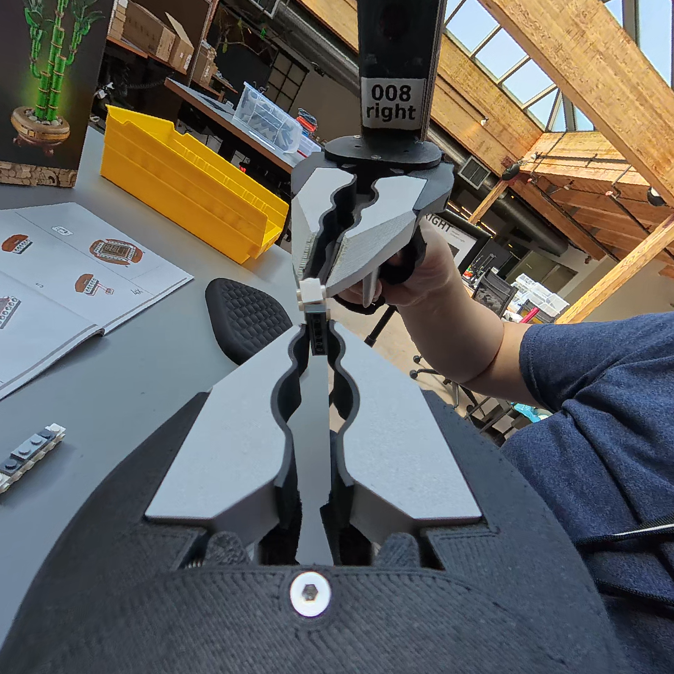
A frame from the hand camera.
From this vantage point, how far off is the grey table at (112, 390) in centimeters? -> 26.3 centimeters, roughly.
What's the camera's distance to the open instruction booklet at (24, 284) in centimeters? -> Maybe 27.8 centimeters.
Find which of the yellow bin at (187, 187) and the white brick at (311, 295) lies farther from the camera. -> The yellow bin sits farther back.
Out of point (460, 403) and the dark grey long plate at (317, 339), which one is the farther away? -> Point (460, 403).
